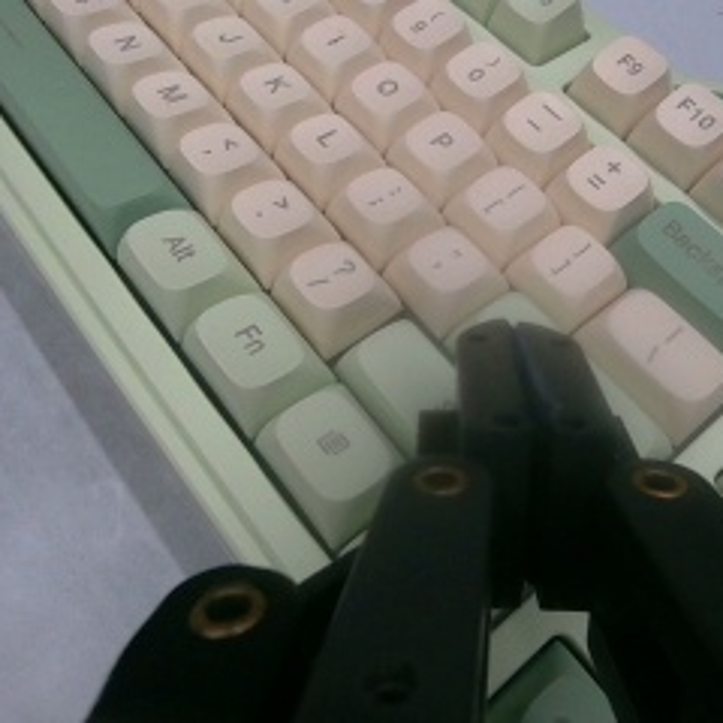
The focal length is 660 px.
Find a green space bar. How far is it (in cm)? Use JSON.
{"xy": [112, 185], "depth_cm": 12.2}
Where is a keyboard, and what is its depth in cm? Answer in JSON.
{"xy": [305, 182], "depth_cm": 13.1}
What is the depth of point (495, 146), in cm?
13.8
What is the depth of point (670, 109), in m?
0.14
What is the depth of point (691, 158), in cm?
13.7
